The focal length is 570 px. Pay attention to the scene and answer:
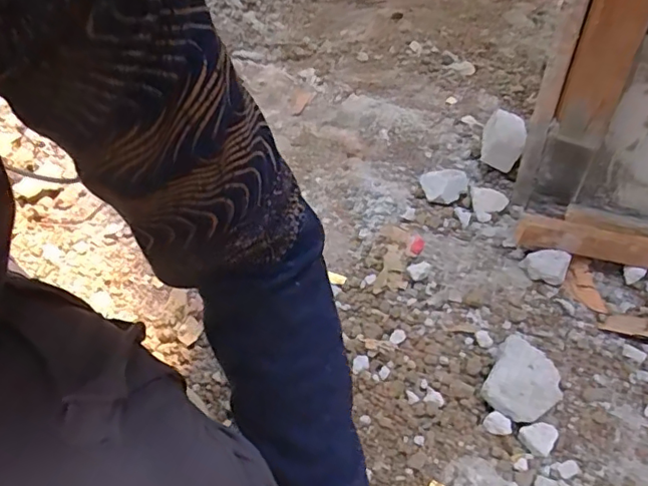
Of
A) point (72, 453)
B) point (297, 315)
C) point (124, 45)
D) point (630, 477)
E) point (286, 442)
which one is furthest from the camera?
point (630, 477)

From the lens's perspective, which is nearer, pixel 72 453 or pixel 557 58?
pixel 72 453

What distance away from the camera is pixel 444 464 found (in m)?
0.55

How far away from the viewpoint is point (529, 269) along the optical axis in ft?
2.16

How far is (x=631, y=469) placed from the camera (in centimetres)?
53.0

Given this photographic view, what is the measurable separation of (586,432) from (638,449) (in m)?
0.05

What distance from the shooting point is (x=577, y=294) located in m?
0.64

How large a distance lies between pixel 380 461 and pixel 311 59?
2.422 ft

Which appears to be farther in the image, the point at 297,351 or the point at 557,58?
the point at 557,58

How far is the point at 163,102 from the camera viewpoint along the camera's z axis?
0.24 meters

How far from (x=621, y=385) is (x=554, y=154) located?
267 mm

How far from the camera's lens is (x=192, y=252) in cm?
30.7

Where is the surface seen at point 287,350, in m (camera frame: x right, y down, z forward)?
(-0.022, 0.066, 0.350)

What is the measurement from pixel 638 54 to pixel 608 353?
0.992ft

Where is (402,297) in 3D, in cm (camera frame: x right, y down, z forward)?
(9.2, 6.4, 67.4)

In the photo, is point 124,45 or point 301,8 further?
point 301,8

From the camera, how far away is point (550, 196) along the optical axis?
0.73m

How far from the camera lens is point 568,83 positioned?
623 millimetres

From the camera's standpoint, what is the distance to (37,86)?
223 millimetres

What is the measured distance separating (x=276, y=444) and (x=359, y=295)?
0.31 meters

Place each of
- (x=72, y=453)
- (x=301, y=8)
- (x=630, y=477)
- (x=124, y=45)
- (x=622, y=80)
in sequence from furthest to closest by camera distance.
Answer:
(x=301, y=8) → (x=622, y=80) → (x=630, y=477) → (x=72, y=453) → (x=124, y=45)

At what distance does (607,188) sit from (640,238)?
91mm

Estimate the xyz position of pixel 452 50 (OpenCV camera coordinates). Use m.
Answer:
(0.240, -0.359, 1.069)
